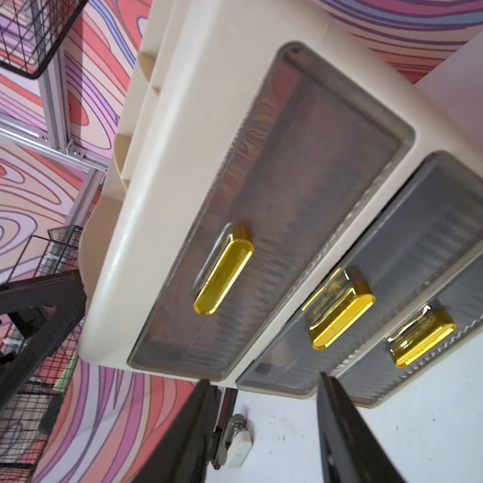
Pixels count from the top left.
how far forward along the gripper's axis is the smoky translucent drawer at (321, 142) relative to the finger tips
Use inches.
2.1 in
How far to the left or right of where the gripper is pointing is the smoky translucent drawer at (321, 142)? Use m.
right 0.020 m
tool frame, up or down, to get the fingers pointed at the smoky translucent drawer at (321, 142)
up
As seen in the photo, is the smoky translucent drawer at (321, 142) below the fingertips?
no
